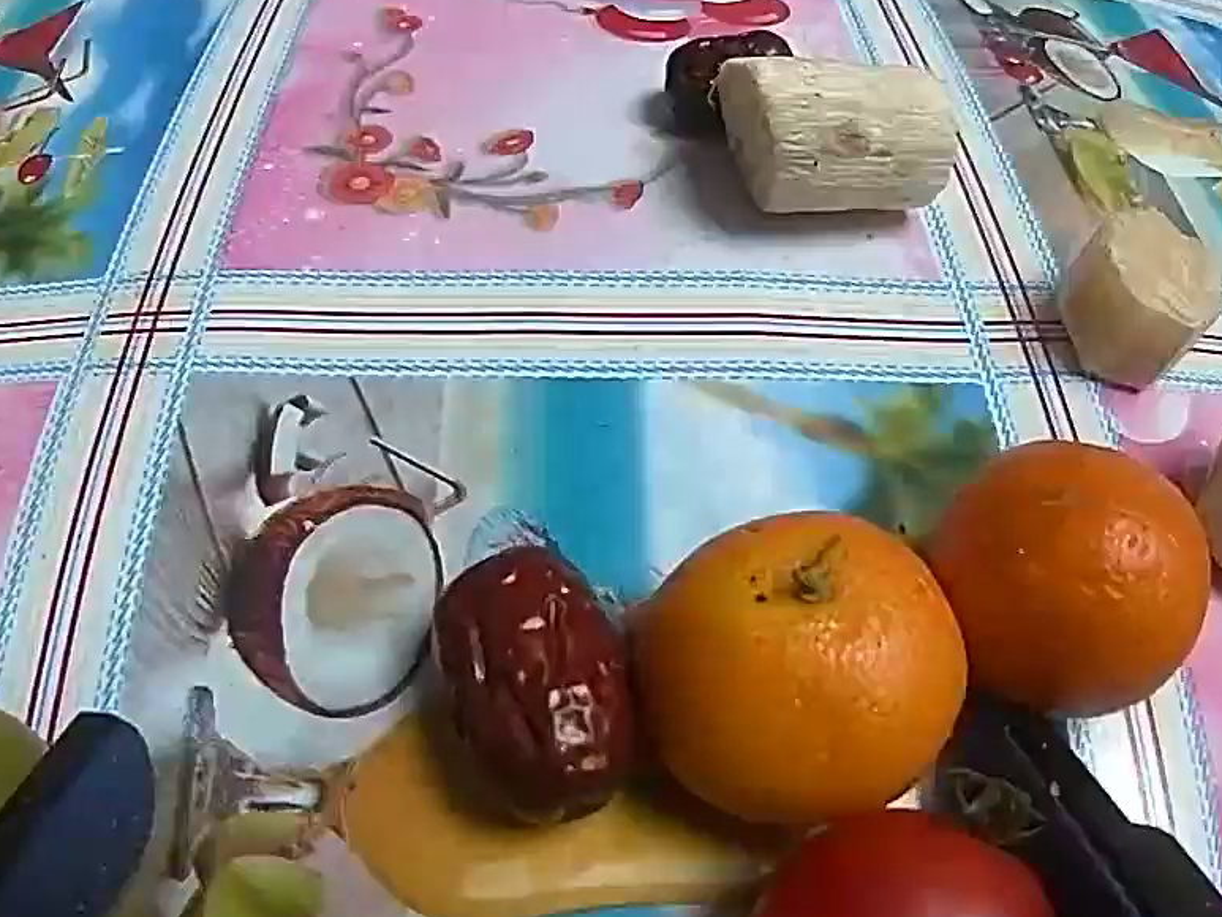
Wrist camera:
the depth move for the dark fruit at 702,79 to reach the red date at 530,683, relative to the camera, is closer
Toward the dark fruit at 702,79, the red date at 530,683 must move in the image in this vertical direction: up.
